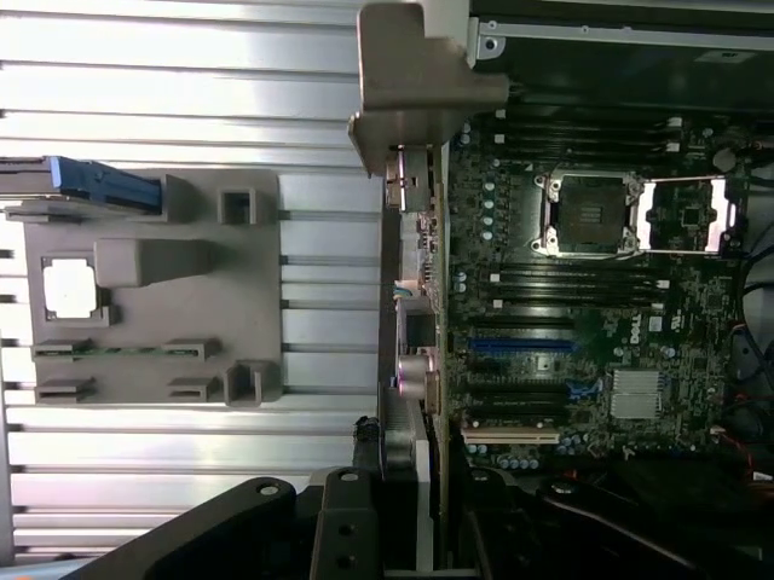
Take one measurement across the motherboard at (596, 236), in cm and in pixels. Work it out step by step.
True size ≈ 31.1 cm
Edges: (580, 465), (605, 111)
Apparent size = √((605 - 580)² + (465 - 111)²) = 355 px
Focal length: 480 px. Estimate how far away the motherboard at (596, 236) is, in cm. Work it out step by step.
Distance from the camera = focal length × true size / apparent size = 480 × 31.1 / 355 = 42.1 cm
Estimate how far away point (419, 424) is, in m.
0.124
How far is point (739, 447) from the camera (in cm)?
42.5
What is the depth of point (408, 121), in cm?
10.1
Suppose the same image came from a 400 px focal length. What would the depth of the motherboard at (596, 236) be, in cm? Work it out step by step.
Distance from the camera = focal length × true size / apparent size = 400 × 31.1 / 355 = 35.0 cm
